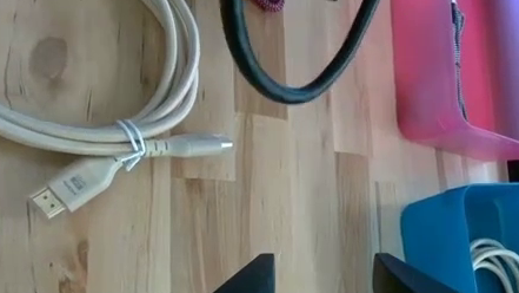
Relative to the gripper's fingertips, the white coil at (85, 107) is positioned 128mm to the left, 30mm up and 121mm forward.
